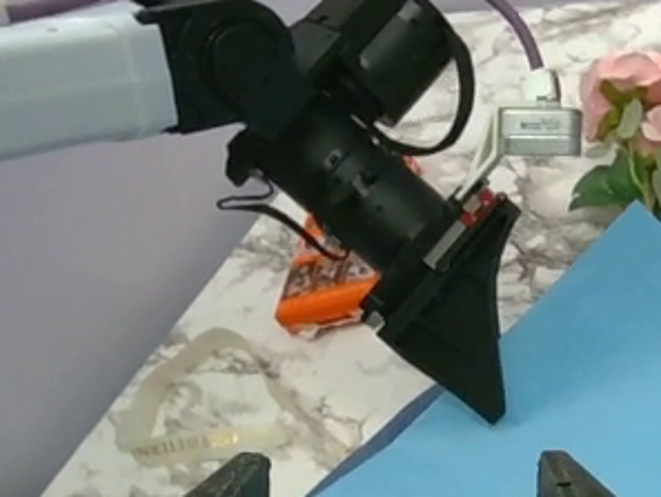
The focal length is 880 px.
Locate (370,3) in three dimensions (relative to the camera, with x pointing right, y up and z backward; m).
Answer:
(0.022, 0.124, -0.468)

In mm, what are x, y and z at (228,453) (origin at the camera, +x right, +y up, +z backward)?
(-81, -163, -695)

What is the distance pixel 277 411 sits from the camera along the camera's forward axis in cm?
70.4

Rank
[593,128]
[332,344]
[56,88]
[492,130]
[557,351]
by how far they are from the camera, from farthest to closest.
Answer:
[332,344] > [593,128] > [557,351] > [492,130] > [56,88]

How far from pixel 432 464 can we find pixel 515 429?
0.051 metres

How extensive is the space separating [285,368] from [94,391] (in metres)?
0.233

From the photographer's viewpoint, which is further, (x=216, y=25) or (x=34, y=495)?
(x=34, y=495)

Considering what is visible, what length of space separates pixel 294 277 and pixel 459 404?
0.974ft

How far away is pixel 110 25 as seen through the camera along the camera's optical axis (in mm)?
405

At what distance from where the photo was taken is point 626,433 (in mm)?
434

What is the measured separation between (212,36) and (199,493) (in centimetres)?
32.5

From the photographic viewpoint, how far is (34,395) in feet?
2.712

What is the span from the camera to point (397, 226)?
0.465 m

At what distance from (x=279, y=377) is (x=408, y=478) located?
0.265m

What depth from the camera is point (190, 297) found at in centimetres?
92.6

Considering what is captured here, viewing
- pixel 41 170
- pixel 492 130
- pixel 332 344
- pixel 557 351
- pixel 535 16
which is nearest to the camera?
pixel 492 130

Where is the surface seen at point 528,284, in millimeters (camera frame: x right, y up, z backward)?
(148, -27, -642)

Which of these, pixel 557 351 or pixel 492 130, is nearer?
pixel 492 130

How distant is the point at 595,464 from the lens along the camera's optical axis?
43.6 cm

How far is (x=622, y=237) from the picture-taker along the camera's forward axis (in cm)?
49.7

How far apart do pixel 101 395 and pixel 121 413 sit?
0.167 ft

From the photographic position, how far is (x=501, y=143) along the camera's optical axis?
0.448 m

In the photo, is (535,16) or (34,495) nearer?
(34,495)
